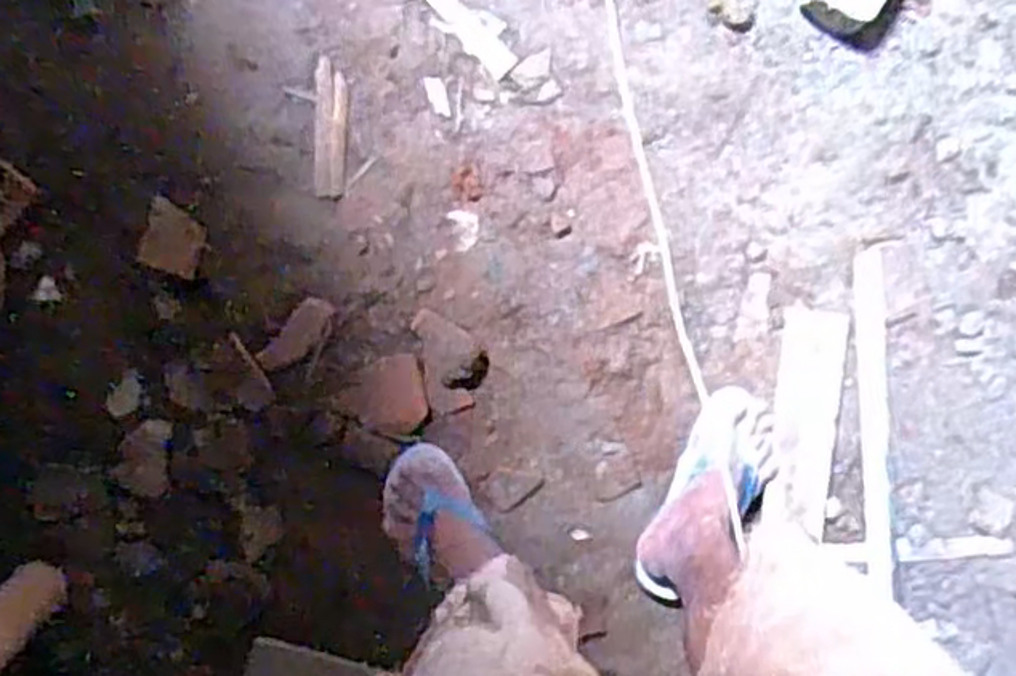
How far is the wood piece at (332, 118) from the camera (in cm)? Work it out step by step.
Endpoints: (330, 58), (328, 198)
Actual span ≈ 15.2 cm
Span in pixels = √((330 - 328)² + (198 - 58)²) = 140 px
Focal length ≈ 980 px
Distance = focal length · actual span / span in pixels = 980 · 15.2 / 140 = 106.4 cm
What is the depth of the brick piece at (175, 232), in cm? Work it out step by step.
Endpoints: (170, 201), (149, 267)
Actual span ≈ 7.5 cm
Span in pixels = √((170 - 149)² + (267 - 201)²) = 69 px
Distance = focal length · actual span / span in pixels = 980 · 7.5 / 69 = 106.5 cm
